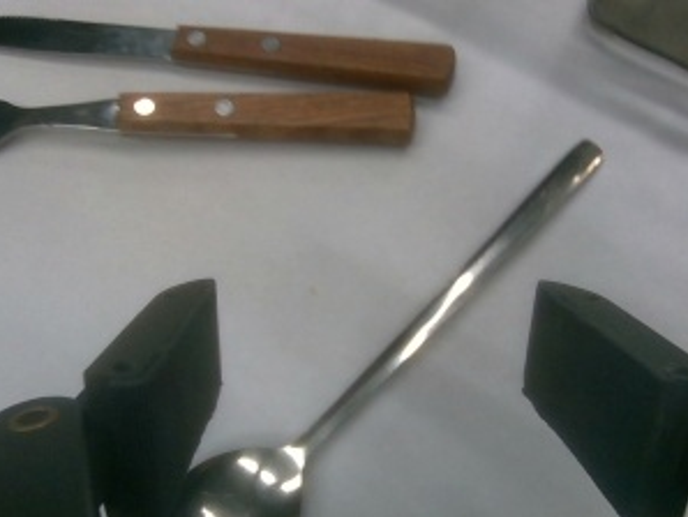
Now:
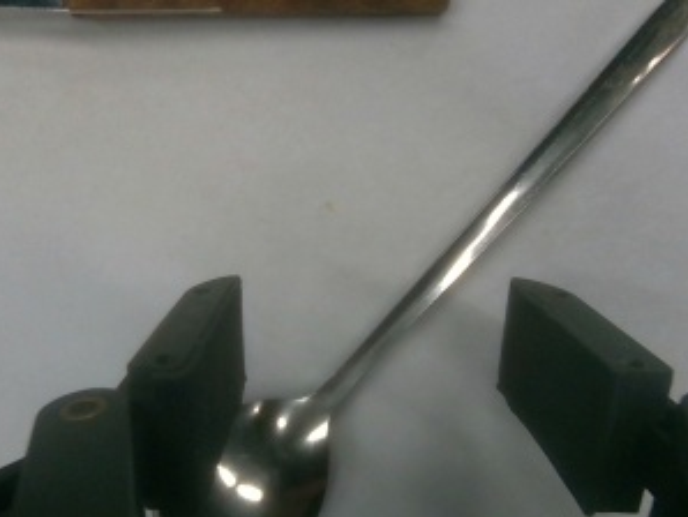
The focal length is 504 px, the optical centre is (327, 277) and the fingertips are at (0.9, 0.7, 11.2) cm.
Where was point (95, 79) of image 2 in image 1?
[133, 183]
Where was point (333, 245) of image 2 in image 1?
[315, 321]
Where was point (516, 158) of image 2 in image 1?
[465, 254]
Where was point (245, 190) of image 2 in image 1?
[245, 274]
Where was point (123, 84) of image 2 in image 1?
[154, 187]
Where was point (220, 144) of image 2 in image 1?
[227, 237]
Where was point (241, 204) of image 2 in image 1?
[240, 285]
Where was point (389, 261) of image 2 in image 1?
[359, 337]
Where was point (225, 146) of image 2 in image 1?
[230, 239]
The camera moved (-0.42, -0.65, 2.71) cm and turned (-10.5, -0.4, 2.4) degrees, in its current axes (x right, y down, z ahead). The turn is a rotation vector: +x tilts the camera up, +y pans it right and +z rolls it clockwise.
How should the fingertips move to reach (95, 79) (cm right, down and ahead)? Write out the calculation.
Same point in image 1: (133, 183)
Lens distortion: small
With the camera's turn undone = (133, 183) rotated by (10.5, 0.4, -2.4) degrees = (121, 92)
Parallax in x = 121 - 95 = 26 px
Pixels from centre = 121 - 327 = -206 px
Depth = (focal length * move right - pixels from centre * move ahead) / parallax = (504 * (-0.42) - (-206) * 2.71) / 26 = (-211.68 - (-558.26)) / 26 = 346.58 / 26 = 13.3 cm
Right of the camera = (x - centre x) * depth / focal length = (95 - 327) * 13.3 / 504 = -6.1 cm
Down from the camera = (y - centre y) * depth / focal length = (79 - 277) * 13.3 / 504 = -5.2 cm
From the fingertips = (right, down, depth) - fingertips = (-6.1, -5.2, 13.3) - (0.9, 0.7, 11.2) = (-7.0, -5.9, 2.1) cm
If I closed now, would that point be between the fingertips? no
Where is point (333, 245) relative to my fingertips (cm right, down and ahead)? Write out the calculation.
Same point in image 1: (315, 321)
Lens distortion: small
With the camera's turn undone = (315, 321) rotated by (10.5, 0.4, -2.4) degrees = (318, 229)
Parallax in y = 229 - 245 = -16 px
Pixels from centre = 229 - 277 = -48 px
Depth = (focal length * move down - pixels from centre * move ahead) / parallax = (504 * (-0.65) - (-48) * 2.71) / (-16) = (-327.6 - (-130.08)) / (-16) = -197.52 / (-16) = 12.3 cm
Right of the camera = (x - centre x) * depth / focal length = (333 - 327) * 12.3 / 504 = 0.1 cm
Down from the camera = (y - centre y) * depth / focal length = (245 - 277) * 12.3 / 504 = -0.8 cm
From the fingertips = (right, down, depth) - fingertips = (0.1, -0.8, 12.3) - (0.9, 0.7, 11.2) = (-0.8, -1.5, 1.1) cm
If I closed now, would that point be between the fingertips? no
